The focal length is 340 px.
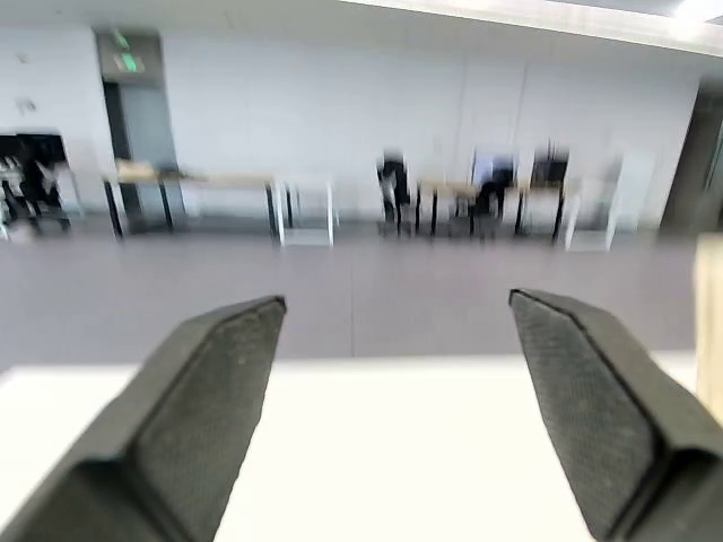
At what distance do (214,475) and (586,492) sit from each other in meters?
0.071

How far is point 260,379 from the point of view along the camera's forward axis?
86 mm

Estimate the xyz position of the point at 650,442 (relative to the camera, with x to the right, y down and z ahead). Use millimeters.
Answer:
(40, 23, 50)

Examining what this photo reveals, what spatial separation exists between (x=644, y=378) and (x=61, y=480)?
0.085 m

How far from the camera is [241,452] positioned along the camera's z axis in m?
0.075

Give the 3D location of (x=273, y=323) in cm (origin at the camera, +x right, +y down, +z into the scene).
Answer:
(-2.9, 1.0, 9.4)

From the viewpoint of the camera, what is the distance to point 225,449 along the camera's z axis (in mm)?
69

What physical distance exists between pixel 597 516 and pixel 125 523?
78 mm

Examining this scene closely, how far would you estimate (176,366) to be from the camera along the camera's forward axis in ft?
0.196

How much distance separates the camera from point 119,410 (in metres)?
0.052

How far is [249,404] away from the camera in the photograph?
7.9 centimetres

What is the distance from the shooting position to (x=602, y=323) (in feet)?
0.224

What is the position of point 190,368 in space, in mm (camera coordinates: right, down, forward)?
(-33, 14, 60)

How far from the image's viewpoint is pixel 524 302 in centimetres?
9.2

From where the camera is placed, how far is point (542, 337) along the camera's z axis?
8.1 cm
